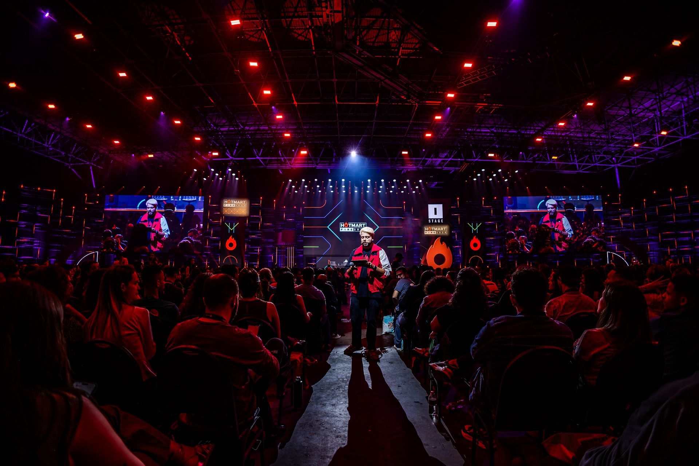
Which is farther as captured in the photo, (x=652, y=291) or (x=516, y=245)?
(x=516, y=245)

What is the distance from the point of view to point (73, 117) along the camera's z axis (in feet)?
40.7

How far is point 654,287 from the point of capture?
4410mm

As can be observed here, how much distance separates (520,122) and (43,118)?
18338mm

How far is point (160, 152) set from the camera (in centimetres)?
1666

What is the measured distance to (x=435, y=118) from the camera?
38.1 feet

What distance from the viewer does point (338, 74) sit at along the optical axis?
1073 cm

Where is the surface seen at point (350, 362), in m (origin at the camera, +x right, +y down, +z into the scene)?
(0.01, 2.12, 5.50)

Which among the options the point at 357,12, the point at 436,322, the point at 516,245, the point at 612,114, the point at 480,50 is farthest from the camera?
the point at 516,245

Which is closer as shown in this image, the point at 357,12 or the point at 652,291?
the point at 652,291

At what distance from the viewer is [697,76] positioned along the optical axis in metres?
10.2

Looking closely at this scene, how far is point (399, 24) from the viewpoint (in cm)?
828

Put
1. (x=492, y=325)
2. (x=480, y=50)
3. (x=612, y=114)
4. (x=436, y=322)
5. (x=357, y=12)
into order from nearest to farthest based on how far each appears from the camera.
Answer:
(x=492, y=325) → (x=436, y=322) → (x=357, y=12) → (x=480, y=50) → (x=612, y=114)

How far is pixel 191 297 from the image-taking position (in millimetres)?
3402

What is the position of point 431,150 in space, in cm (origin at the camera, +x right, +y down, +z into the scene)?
(383, -383, 1570)

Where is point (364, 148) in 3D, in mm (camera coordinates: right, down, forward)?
(697, -3888, 15531)

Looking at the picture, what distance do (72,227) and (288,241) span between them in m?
10.2

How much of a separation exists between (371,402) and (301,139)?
12.3 meters

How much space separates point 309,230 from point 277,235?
5.60 ft

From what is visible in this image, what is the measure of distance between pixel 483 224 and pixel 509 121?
5373 millimetres

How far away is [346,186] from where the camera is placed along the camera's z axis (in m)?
18.4

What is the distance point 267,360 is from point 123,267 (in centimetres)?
150

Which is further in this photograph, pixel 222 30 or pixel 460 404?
pixel 222 30
